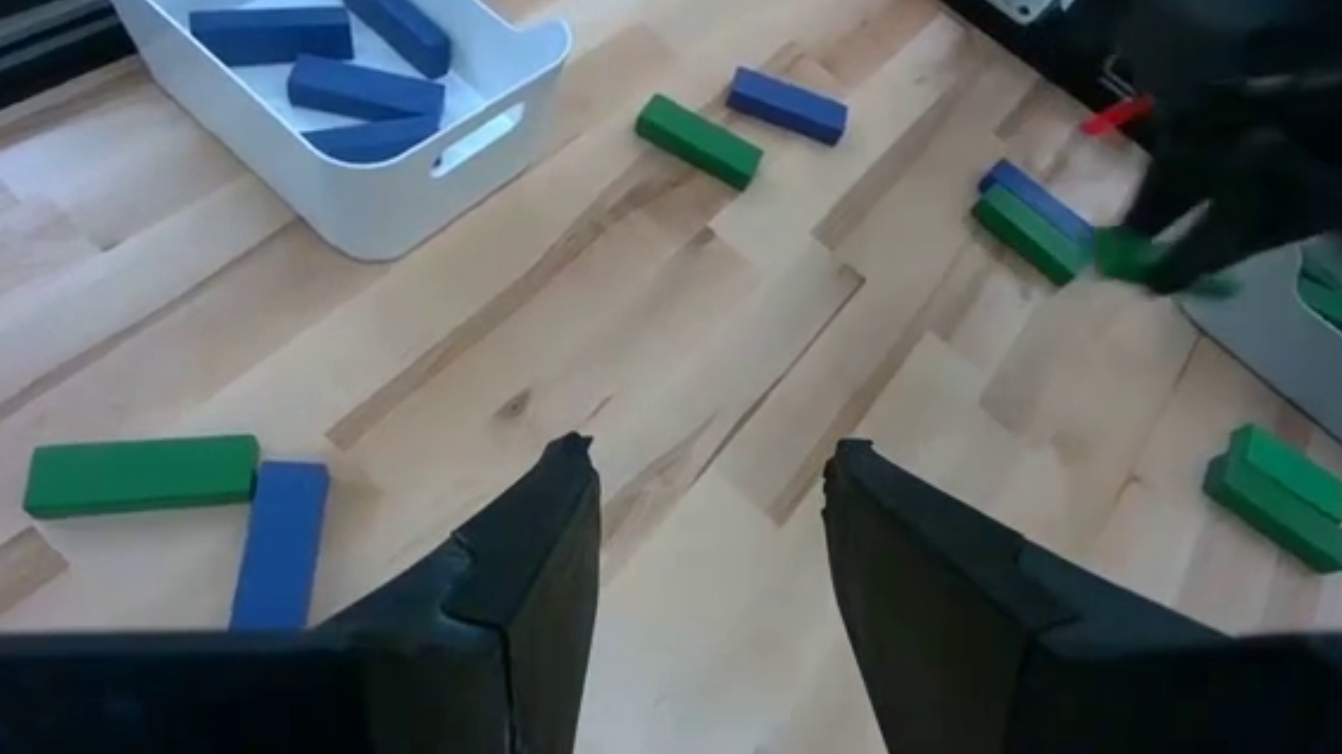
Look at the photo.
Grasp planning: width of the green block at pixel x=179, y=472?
The green block at pixel x=179, y=472: about 2.7 centimeters.
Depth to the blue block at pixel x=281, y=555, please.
I'd say 28.7 centimeters.
